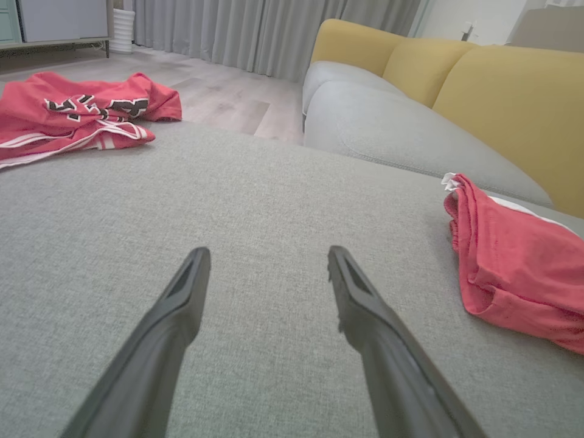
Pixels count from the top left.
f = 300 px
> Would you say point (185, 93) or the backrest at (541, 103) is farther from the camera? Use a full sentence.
In this photo, of point (185, 93) and the backrest at (541, 103), the more distant one is point (185, 93).
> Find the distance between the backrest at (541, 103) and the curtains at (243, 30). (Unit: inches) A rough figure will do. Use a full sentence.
distance from the backrest at (541, 103) to the curtains at (243, 30) is roughly 129 inches
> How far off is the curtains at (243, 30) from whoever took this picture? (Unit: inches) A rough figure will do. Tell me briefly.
The depth of the curtains at (243, 30) is 132 inches.
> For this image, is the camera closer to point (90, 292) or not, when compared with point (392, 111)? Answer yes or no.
Yes.
